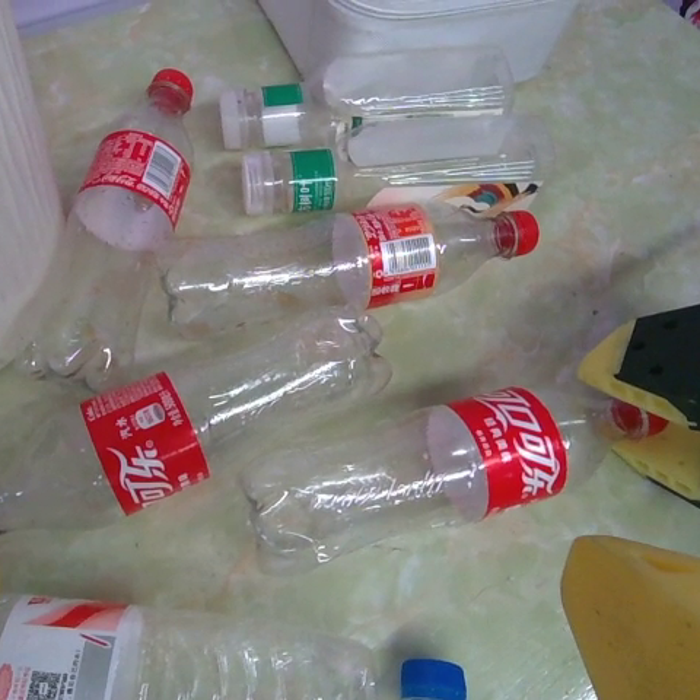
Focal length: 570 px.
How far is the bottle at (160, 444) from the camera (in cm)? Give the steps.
Physical span ≈ 5.7 cm
Opposite edges: (136, 382), (178, 490)
Span in pixels = √((178 - 136)² + (490 - 382)²) = 116 px
Depth = focal length × physical span / span in pixels = 570 × 5.7 / 116 = 28.0 cm
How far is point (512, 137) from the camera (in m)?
0.40
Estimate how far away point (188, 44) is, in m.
0.48
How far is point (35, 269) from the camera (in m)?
0.32
